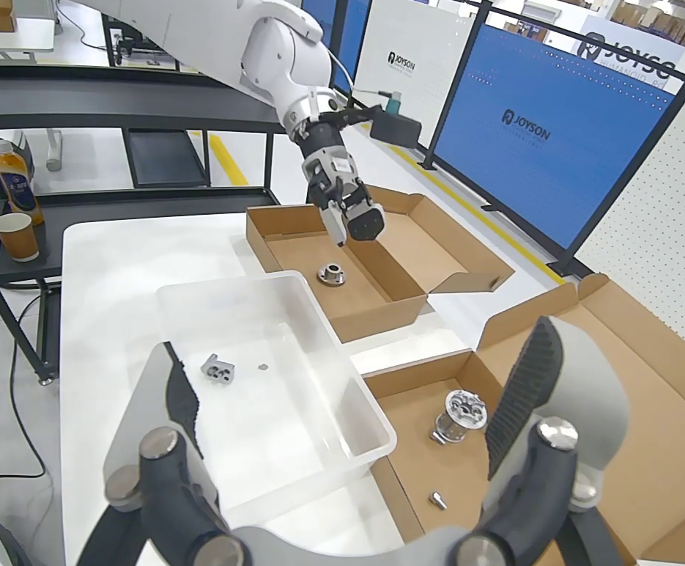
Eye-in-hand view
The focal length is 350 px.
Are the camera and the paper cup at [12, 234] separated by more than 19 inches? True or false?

true

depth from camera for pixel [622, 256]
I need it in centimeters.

167.1 centimeters

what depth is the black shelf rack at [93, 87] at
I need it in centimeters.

79.8 centimeters

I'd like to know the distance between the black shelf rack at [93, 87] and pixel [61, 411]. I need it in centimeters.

73.9 centimeters

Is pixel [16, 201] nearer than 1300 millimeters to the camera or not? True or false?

true

